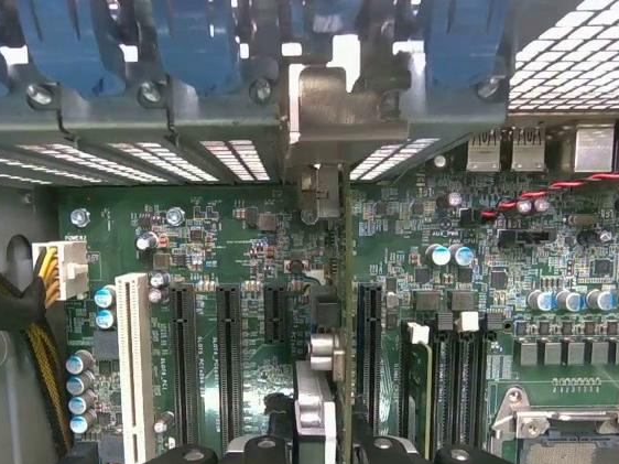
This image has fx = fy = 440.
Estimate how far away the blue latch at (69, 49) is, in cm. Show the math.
Physical span ~ 1.3 cm
Edge pixels: (29, 49), (120, 49)
Span in the image = 120 - 29 = 91 px
Depth = focal length * physical span / span in the image = 440 * 1.3 / 91 = 6.3 cm
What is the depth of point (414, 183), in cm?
18.7
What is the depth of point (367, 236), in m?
0.189
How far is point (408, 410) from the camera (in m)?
0.192
